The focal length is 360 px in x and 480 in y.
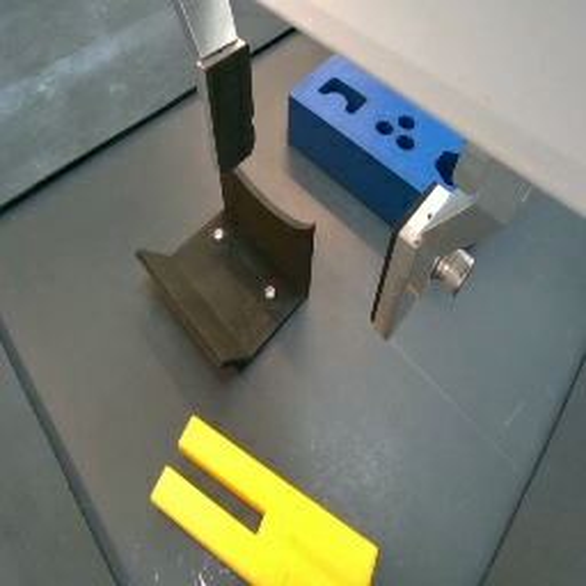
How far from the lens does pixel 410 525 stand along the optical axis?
10.20 inches

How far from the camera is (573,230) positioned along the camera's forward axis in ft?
1.27

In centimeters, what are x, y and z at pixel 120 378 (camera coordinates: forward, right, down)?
(30.5, -14.3, 5.5)

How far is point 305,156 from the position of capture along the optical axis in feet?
1.42

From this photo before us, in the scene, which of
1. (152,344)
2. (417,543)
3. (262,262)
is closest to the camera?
(417,543)

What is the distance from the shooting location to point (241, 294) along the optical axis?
33.6 centimetres

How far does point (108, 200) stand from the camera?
1.303ft

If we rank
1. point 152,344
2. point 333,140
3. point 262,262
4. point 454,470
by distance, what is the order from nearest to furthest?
point 454,470 < point 152,344 < point 262,262 < point 333,140

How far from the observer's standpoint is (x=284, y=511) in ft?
0.80

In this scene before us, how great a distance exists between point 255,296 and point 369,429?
134mm

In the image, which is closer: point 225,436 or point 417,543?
point 417,543

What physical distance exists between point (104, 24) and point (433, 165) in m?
0.40

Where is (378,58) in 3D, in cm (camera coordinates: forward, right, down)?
(7.7, 2.0, -3.8)

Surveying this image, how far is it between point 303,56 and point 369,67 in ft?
1.65

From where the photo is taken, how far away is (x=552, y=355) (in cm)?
31.9

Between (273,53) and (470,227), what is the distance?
505mm

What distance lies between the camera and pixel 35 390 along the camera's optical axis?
0.30 metres

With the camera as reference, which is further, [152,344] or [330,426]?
[152,344]

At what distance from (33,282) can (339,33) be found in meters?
0.38

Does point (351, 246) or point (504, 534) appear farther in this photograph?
point (351, 246)

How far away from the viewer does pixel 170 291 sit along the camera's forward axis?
11.84 inches

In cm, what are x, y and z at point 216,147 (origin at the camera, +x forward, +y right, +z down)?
(14.9, -2.9, -4.6)

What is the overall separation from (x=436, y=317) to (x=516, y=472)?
0.372 ft
